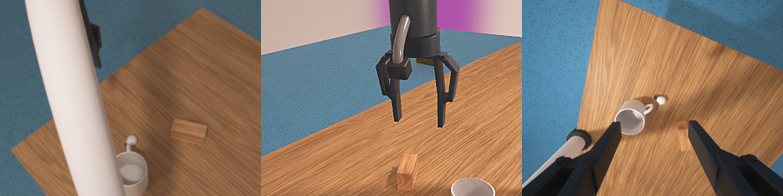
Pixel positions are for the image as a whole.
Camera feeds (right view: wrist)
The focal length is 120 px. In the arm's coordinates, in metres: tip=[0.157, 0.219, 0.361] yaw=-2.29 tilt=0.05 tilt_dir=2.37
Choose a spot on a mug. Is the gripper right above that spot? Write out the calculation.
Mug: at (632, 117)
Going straight down, the gripper lands at: (653, 79)
Error right in the picture ≈ -0.083 m
Error up in the picture ≈ -0.139 m
Picture right, in the arm's axes = (cos(yaw), sin(yaw)) = (cos(-2.29), sin(-2.29)) = (-0.659, -0.752)
Picture up, in the arm's axes = (-sin(yaw), cos(yaw)) = (0.752, -0.659)
Move = error right × picture right + error up × picture up = -0.083 × (-0.659, -0.752) + (-0.139) × (0.752, -0.659) = (-0.050, 0.154) m
Target = tip + move = (0.157, 0.219) + (-0.050, 0.154) = (0.107, 0.373) m
Distance to move = √((-0.050)² + 0.154²) = 0.162 m
Lined up (within 0.02 m)? 0.162 ≥ 0.02, so no
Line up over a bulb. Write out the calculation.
Bulb: at (659, 99)
Going straight down, the gripper lands at: (653, 79)
Error right in the picture ≈ 0.018 m
Error up in the picture ≈ -0.065 m
Picture right, in the arm's axes = (cos(yaw), sin(yaw)) = (cos(-2.29), sin(-2.29)) = (-0.659, -0.752)
Picture up, in the arm's axes = (-sin(yaw), cos(yaw)) = (0.752, -0.659)
Move = error right × picture right + error up × picture up = 0.018 × (-0.659, -0.752) + (-0.065) × (0.752, -0.659) = (-0.061, 0.029) m
Target = tip + move = (0.157, 0.219) + (-0.061, 0.029) = (0.096, 0.248) m
Distance to move = √((-0.061)² + 0.029²) = 0.068 m
Lined up already (within 0.02 m)? 0.068 ≥ 0.02, so no
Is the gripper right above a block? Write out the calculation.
Block: at (683, 136)
Going straight down, the gripper lands at: (653, 79)
Error right in the picture ≈ 0.099 m
Error up in the picture ≈ -0.189 m
Picture right, in the arm's axes = (cos(yaw), sin(yaw)) = (cos(-2.29), sin(-2.29)) = (-0.659, -0.752)
Picture up, in the arm's axes = (-sin(yaw), cos(yaw)) = (0.752, -0.659)
Move = error right × picture right + error up × picture up = 0.099 × (-0.659, -0.752) + (-0.189) × (0.752, -0.659) = (-0.207, 0.050) m
Target = tip + move = (0.157, 0.219) + (-0.207, 0.050) = (-0.050, 0.269) m
Distance to move = √((-0.207)² + 0.050²) = 0.213 m
Lined up (within 0.02 m)? 0.213 ≥ 0.02, so no
